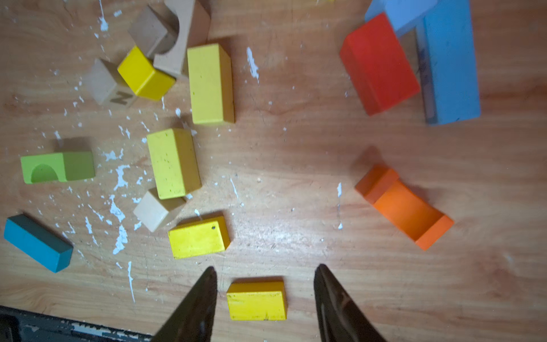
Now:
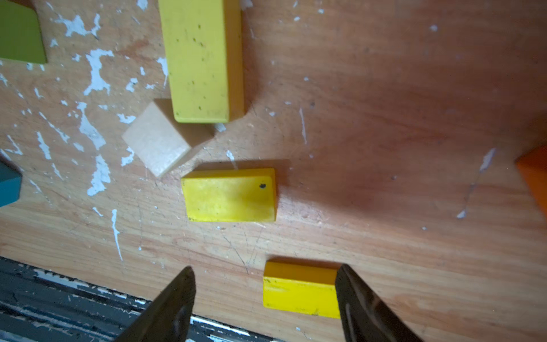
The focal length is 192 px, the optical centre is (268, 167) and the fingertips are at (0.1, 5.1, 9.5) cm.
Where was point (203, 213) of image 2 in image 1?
[182, 252]
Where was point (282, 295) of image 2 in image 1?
[240, 307]
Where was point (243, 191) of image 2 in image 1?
[203, 233]
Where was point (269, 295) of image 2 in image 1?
[232, 308]
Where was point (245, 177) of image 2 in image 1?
[203, 223]
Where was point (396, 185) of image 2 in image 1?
[296, 214]
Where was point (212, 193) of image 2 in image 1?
[186, 237]
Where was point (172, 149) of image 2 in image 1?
[159, 215]
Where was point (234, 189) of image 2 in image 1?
[198, 232]
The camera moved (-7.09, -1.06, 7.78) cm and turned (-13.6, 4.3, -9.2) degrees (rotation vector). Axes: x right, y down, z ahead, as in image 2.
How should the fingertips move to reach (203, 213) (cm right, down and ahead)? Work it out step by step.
Same point in image 1: (182, 252)
Lens distortion: small
Corrected for the turn = (182, 252) rotated by (13.6, -4.3, 9.2) degrees = (162, 189)
Shift in x = 162 - 203 = -41 px
Pixels from centre = 162 - 268 = -106 px
Depth = (focal length * move right - pixels from centre * move ahead) / shift = (192 * (-7.09) - (-106) * 7.78) / (-41) = (-1361.28 - (-824.68)) / (-41) = -536.6 / (-41) = 13.1 cm
Right of the camera: about -4.4 cm
Down from the camera: about 2.9 cm
From the fingertips = (right, down, depth) - fingertips = (-4.4, 2.9, 13.1) - (0.1, 5.1, 9.5) = (-4.5, -2.2, 3.6) cm
Would closing now pinch that exact spot? no
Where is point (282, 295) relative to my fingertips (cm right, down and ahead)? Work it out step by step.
Same point in image 1: (240, 307)
Lens distortion: small
Corrected for the turn = (240, 307) rotated by (13.6, -4.3, 9.2) degrees = (213, 242)
Shift in x = 213 - 282 = -69 px
Pixels from centre = 213 - 268 = -55 px
Depth = (focal length * move right - pixels from centre * move ahead) / shift = (192 * (-7.09) - (-55) * 7.78) / (-69) = (-1361.28 - (-427.9)) / (-69) = -933.38 / (-69) = 13.5 cm
Right of the camera: about 1.0 cm
Down from the camera: about 8.4 cm
From the fingertips = (right, down, depth) - fingertips = (1.0, 8.4, 13.5) - (0.1, 5.1, 9.5) = (0.9, 3.3, 4.0) cm
Would closing now pinch that exact spot? no
